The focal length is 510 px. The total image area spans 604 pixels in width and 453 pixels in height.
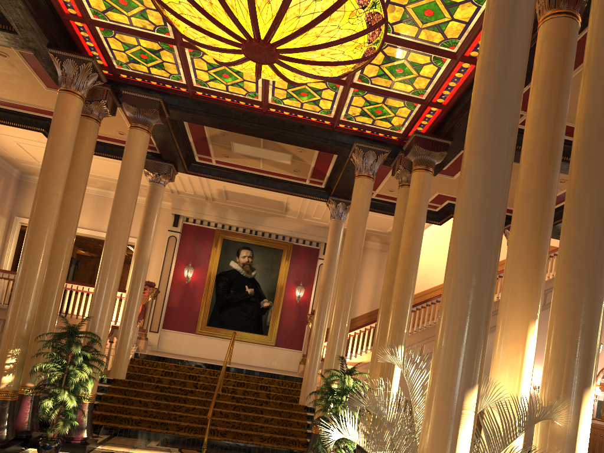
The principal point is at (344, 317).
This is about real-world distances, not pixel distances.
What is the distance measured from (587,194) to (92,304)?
7473 mm

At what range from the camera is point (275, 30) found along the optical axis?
19.3 feet

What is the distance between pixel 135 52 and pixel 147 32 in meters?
0.70

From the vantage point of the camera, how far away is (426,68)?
7076 millimetres

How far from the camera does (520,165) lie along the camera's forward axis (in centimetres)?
459

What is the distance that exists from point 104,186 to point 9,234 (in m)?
3.23

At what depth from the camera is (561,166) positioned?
28.8 feet

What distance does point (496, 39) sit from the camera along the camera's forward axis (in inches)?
140

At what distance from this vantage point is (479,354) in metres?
3.35

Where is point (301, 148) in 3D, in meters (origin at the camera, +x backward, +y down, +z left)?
(-10.46, -3.46, 0.88)

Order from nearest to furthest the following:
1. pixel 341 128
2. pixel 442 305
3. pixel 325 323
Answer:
pixel 442 305 → pixel 341 128 → pixel 325 323

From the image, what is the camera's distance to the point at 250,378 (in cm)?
1251

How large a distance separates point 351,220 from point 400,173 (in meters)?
1.27

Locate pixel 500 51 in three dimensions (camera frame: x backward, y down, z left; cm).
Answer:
(-353, -183, -106)

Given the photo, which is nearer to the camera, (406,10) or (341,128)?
(406,10)

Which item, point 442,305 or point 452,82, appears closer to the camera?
point 442,305

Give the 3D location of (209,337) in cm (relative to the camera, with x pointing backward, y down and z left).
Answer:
(-1640, 61, 425)

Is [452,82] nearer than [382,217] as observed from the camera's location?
Yes

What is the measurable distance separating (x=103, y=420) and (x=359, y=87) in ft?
25.2

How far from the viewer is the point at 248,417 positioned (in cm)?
1103

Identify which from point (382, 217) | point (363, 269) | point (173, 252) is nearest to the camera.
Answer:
point (382, 217)

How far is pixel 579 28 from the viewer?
466 centimetres

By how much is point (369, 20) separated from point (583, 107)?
3290 millimetres
